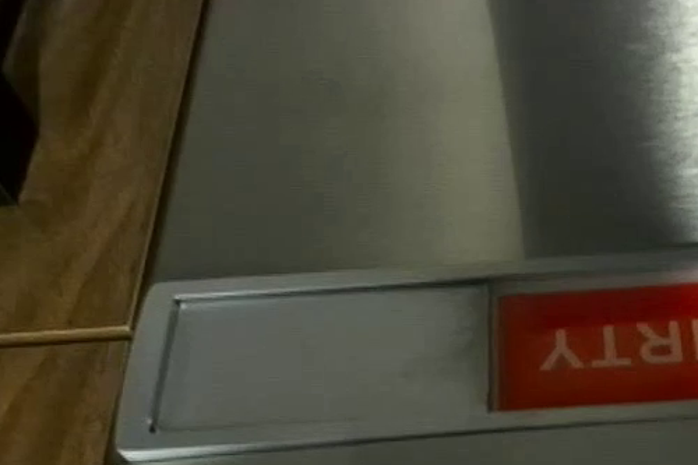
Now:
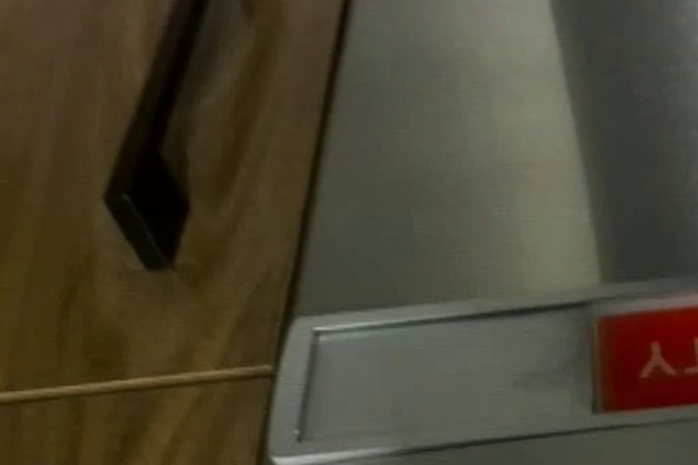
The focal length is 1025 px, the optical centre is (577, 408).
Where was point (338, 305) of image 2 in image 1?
[203, 269]
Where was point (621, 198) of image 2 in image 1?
[530, 156]
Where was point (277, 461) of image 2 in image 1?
[125, 454]
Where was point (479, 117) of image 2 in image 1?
[374, 50]
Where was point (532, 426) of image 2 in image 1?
[419, 423]
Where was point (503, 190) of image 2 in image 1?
[398, 138]
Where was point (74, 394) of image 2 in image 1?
out of view
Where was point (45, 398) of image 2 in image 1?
out of view
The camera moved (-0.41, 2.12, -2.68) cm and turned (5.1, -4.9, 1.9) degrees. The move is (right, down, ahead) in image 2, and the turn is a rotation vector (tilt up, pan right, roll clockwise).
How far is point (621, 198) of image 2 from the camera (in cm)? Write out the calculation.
In image 1: (530, 156)
Lens distortion: small
Corrected for the turn = (530, 156) rotated by (-5.1, 4.9, -1.9) degrees = (611, 251)
Shift in y = 251 - 198 = 53 px
Pixels from centre = 251 - 408 = -157 px
Depth = (focal length * move down - pixels from centre * move ahead) / shift = (1025 * 2.12 - (-157) * (-2.68)) / 53 = (2173 - 420.76) / 53 = 1752.24 / 53 = 33.1 cm
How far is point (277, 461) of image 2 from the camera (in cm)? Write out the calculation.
In image 1: (125, 454)
Lens distortion: small
Corrected for the turn = (125, 454) rotated by (-5.1, 4.9, -1.9) degrees = (226, 556)
Shift in y = 556 - 461 = 95 px
Pixels from centre = 556 - 408 = 148 px
Depth = (focal length * move down - pixels from centre * move ahead) / shift = (1025 * 2.12 - 148 * (-2.68)) / 95 = (2173 - (-396.64)) / 95 = 2569.64 / 95 = 27.0 cm
